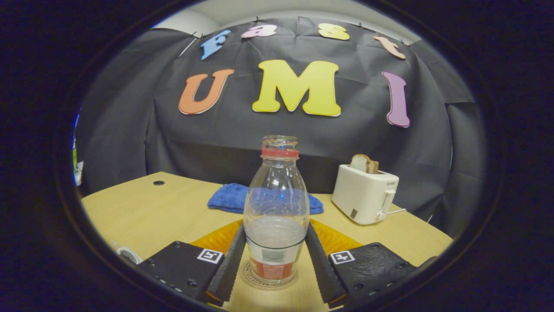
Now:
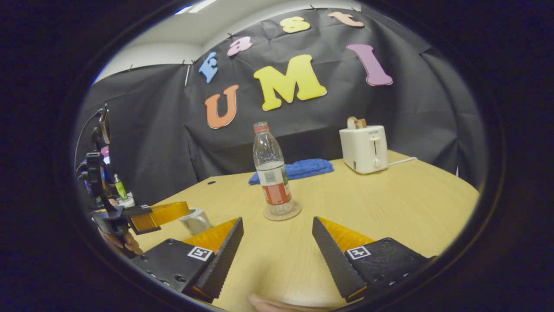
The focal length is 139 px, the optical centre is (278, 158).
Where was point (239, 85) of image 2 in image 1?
[236, 70]
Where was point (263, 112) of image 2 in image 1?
[251, 111]
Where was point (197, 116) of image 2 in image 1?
[171, 93]
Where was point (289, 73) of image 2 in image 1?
[304, 76]
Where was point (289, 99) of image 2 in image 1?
[291, 107]
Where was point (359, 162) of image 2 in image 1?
[362, 213]
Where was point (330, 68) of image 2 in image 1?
[353, 88]
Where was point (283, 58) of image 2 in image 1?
[304, 57]
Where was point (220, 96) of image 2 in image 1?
[207, 77]
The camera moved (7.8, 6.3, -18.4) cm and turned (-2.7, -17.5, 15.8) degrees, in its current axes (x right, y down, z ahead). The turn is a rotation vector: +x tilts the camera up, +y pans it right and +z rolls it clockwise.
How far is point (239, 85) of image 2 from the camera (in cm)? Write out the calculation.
In image 1: (236, 70)
Lens distortion: too large to triangulate
Depth by eye ≈ 78.7 cm
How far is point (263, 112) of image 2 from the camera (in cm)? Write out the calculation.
In image 1: (251, 111)
Lens distortion: too large to triangulate
Depth by eye ≈ 75.2 cm
